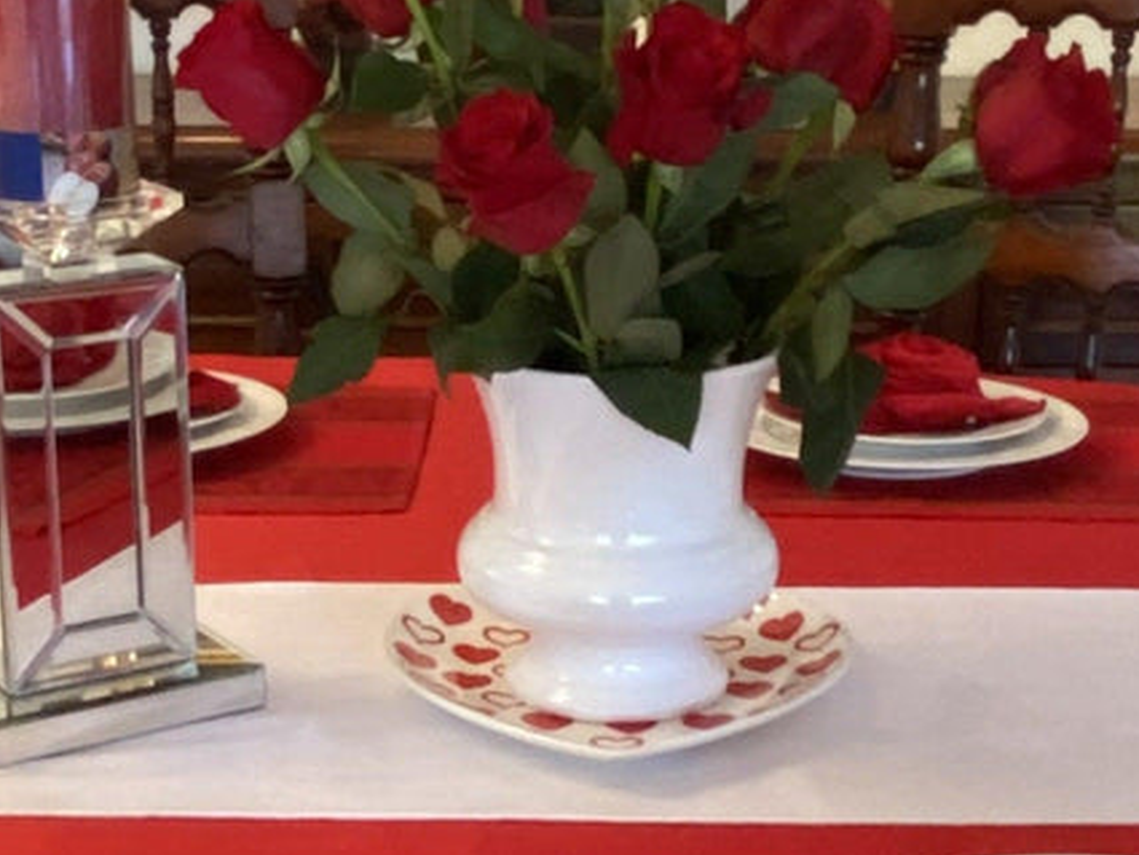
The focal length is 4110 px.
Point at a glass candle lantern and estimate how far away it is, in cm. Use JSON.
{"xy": [79, 518], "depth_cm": 198.2}
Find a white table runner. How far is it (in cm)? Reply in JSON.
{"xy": [406, 754], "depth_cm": 199.4}
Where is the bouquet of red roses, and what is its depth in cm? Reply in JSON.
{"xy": [615, 124], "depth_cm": 178.3}
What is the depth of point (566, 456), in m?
1.923
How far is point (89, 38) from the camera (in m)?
1.894
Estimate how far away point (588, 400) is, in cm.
189.2
